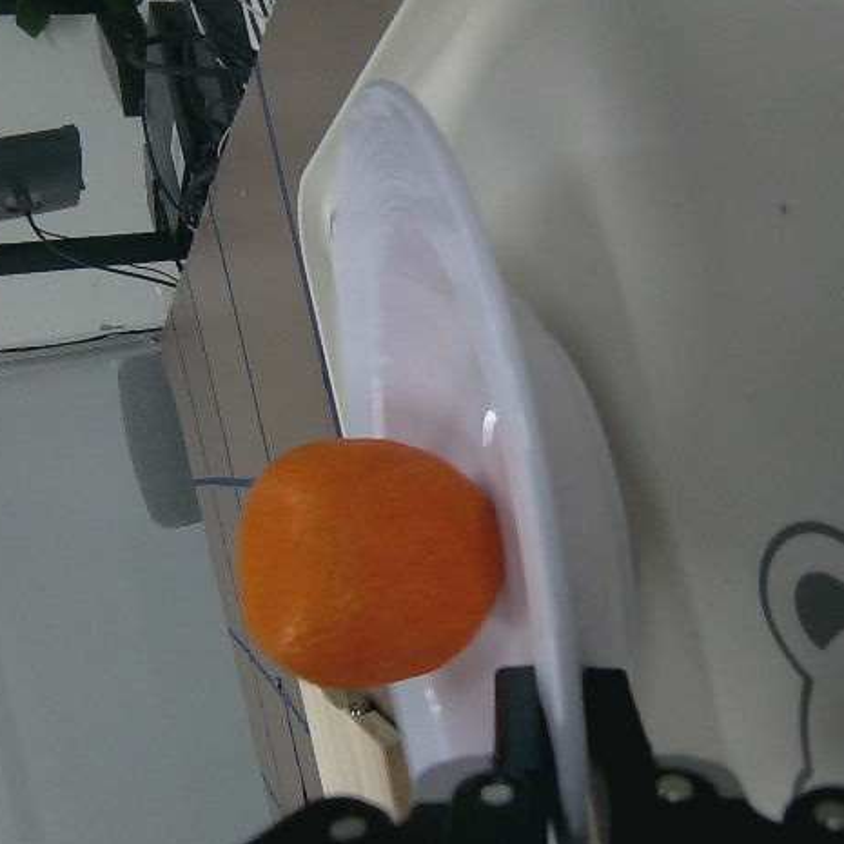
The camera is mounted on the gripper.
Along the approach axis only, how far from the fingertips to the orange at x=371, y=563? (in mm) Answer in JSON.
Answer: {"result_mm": 17}
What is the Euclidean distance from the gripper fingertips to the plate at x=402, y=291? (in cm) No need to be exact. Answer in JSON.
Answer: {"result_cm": 13}
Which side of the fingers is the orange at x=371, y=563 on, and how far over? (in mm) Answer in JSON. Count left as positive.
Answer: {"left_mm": 38}
